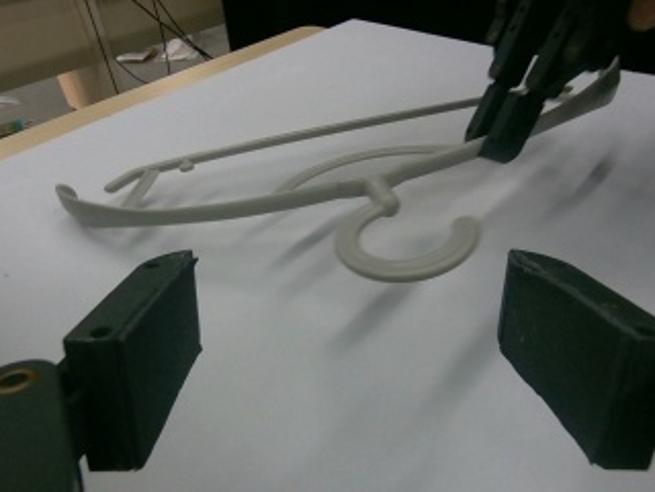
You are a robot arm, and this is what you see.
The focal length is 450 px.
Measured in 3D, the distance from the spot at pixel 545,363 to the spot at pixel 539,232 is nine inches.
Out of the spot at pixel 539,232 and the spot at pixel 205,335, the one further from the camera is the spot at pixel 539,232.
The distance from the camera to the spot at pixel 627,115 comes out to sixteen inches.
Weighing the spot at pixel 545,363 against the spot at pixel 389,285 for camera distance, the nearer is the spot at pixel 545,363.
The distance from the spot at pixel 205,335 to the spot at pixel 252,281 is two inches.
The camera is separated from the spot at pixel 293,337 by nine inches.
